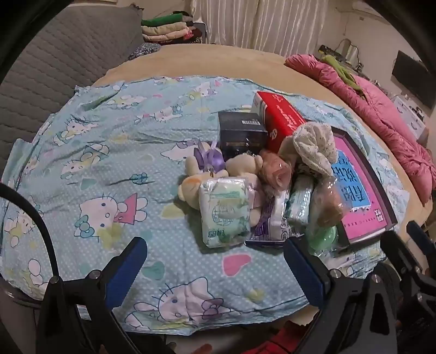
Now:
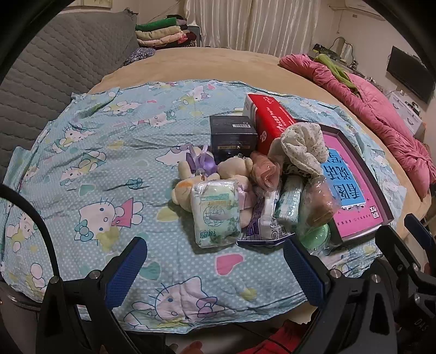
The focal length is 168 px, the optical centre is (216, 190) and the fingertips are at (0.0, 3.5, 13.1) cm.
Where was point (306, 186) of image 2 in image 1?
[317, 187]
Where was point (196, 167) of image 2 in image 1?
[205, 163]
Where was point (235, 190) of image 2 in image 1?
[245, 188]
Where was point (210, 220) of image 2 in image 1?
[219, 218]
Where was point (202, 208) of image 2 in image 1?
[211, 205]
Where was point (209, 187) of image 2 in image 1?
[219, 184]
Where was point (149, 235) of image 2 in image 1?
[154, 233]
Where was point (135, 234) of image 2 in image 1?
[138, 231]
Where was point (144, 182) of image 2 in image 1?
[149, 177]
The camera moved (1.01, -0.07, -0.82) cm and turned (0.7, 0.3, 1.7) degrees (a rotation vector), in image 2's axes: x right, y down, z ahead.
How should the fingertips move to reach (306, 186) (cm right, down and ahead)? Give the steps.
Match in image 1: (317, 187)
Lens distortion: too large to triangulate
Depth ≈ 18.7 cm
Right of the camera ≈ 11.3 cm
Down from the camera ≈ -0.4 cm
Offset = (right, down, depth) - fingertips = (11.3, -0.4, 18.7) - (0.0, 3.5, 13.1) = (11.3, -3.9, 5.6) cm
Between the fingers? no
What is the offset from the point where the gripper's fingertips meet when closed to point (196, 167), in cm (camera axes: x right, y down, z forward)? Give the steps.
Match in image 1: (205, 163)
Lens distortion: small
Without the rotation = (205, 163) rotated by (-0.7, -0.3, -1.7) degrees = (203, 165)
Shift in x = 203 - 196 = 7 px, too small to triangulate
Depth ≈ 23.1 cm
Right of the camera = (x - centre x) × depth / focal length = (196 - 216) × 23.1 / 168 = -2.8 cm
Down from the camera = (y - centre y) × depth / focal length = (167 - 190) × 23.1 / 168 = -3.2 cm
Offset = (right, down, depth) - fingertips = (-2.8, -3.2, 23.1) - (0.0, 3.5, 13.1) = (-2.8, -6.7, 10.0) cm
Between the fingers? no
